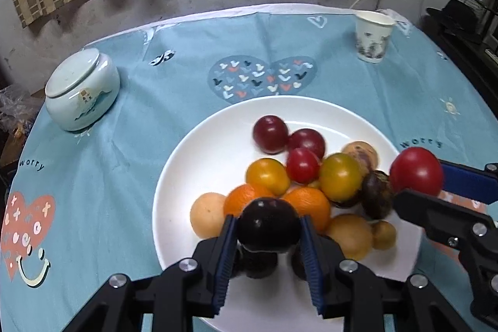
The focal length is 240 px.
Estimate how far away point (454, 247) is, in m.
0.073
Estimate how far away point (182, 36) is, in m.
0.399
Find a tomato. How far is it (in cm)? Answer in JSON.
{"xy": [416, 171], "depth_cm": 9.9}
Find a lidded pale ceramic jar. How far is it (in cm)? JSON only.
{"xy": [81, 90], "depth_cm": 24.1}
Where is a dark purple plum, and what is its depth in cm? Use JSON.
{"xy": [268, 224], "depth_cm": 11.1}
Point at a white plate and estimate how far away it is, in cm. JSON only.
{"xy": [189, 161], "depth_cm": 23.2}
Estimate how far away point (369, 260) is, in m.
0.194
